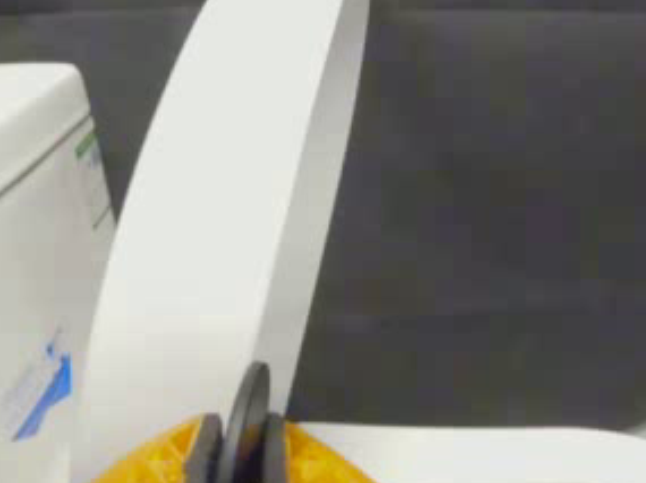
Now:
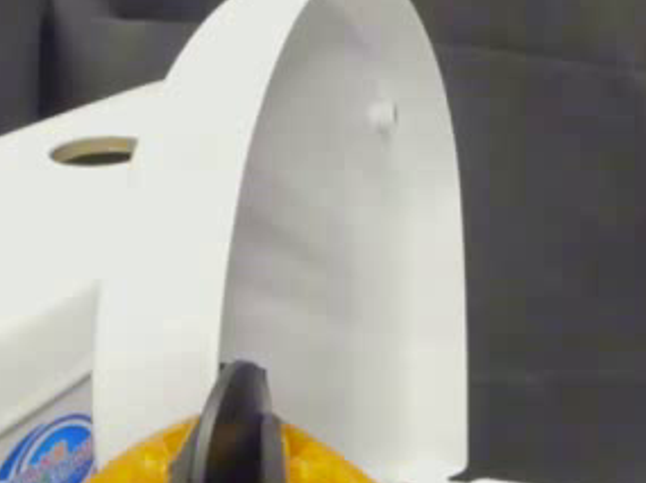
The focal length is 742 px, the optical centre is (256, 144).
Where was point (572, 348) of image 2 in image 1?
[395, 291]
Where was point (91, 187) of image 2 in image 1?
out of view
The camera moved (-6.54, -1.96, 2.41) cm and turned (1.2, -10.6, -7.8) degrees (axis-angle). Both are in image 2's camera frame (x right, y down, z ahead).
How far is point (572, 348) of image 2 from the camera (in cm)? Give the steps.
Same point in image 1: (395, 291)
Lens distortion: too large to triangulate
Estimated depth ≈ 66.0 cm
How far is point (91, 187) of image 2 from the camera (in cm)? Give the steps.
Same point in image 1: out of view, so can't triangulate
Estimated depth ≈ 27.0 cm
